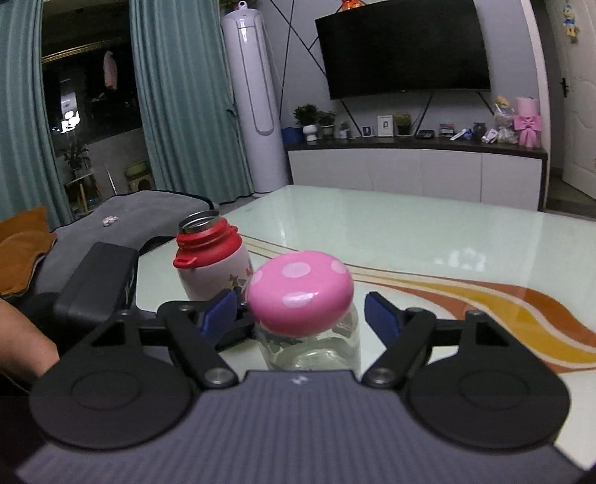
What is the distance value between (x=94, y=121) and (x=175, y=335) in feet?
11.715

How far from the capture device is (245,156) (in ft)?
8.139

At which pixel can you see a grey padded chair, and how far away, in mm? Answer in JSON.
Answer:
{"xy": [123, 216], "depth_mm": 1104}

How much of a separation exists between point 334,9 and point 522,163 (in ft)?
5.980

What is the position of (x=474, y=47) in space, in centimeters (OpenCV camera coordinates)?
(109.9, -116.1, 117.8)

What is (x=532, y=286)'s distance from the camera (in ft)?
0.855

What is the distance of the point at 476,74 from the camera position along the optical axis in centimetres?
126.7

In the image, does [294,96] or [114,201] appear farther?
[294,96]

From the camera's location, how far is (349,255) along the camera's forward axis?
1.423 feet

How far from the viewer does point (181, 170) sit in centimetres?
208.0

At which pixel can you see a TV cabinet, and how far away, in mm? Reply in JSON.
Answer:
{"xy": [417, 168], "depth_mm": 1587}

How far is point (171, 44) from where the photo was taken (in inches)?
67.54

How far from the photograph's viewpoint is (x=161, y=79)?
5.783 ft

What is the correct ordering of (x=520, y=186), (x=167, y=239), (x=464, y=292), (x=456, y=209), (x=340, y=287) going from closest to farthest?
(x=340, y=287) → (x=464, y=292) → (x=456, y=209) → (x=167, y=239) → (x=520, y=186)

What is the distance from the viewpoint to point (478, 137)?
4.758 ft

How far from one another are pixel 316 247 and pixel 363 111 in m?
1.881

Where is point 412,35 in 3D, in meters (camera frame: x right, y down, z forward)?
(0.758, -1.316, 1.396)

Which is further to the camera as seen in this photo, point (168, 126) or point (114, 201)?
point (168, 126)

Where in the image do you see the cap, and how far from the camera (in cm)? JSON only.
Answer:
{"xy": [300, 292], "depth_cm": 13.7}

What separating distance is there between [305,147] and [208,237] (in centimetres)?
203.3

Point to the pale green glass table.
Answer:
(428, 238)
